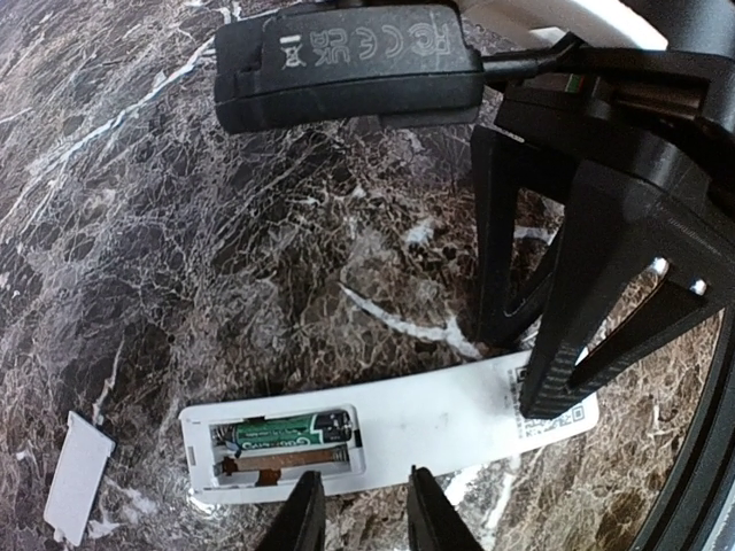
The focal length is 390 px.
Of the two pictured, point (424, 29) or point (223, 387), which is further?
point (223, 387)

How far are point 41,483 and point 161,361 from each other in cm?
9.5

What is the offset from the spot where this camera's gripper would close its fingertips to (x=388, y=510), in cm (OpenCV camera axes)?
(0.9, 3.4, 3.9)

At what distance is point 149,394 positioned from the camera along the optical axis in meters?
0.141

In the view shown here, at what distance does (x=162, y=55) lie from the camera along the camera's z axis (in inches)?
7.51

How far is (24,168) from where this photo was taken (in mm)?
170

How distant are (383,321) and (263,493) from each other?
0.252 feet

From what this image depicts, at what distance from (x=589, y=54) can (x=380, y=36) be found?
0.053 m

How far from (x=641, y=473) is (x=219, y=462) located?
17.9cm

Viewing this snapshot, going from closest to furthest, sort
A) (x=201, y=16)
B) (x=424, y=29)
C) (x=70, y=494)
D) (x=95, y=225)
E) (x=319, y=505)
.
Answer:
(x=424, y=29) → (x=319, y=505) → (x=70, y=494) → (x=95, y=225) → (x=201, y=16)

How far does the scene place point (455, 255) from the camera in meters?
0.159

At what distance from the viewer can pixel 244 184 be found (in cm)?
16.6

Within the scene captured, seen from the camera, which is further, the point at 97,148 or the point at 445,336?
the point at 97,148

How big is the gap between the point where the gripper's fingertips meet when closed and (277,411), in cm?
4.2

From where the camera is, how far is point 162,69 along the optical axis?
187 millimetres

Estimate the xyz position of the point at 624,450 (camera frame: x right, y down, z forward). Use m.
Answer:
(0.118, 0.077, 0.136)

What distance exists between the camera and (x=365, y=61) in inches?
2.47

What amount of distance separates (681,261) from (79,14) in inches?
15.17

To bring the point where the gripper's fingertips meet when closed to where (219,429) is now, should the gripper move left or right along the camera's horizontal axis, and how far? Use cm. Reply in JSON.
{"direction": "left", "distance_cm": 4.9}

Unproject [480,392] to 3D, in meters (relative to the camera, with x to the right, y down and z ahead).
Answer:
(0.041, 0.038, 0.124)

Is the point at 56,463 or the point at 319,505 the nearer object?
the point at 319,505

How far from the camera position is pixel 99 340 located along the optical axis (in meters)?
0.146

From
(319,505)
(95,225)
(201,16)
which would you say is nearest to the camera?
(319,505)

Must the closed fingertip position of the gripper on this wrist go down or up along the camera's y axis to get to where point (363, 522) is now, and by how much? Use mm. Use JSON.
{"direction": "down", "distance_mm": 39}

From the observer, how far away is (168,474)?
132mm

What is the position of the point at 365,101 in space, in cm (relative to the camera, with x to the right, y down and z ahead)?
(0.1, -3.2, 6.6)

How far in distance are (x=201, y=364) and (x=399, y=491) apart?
91mm
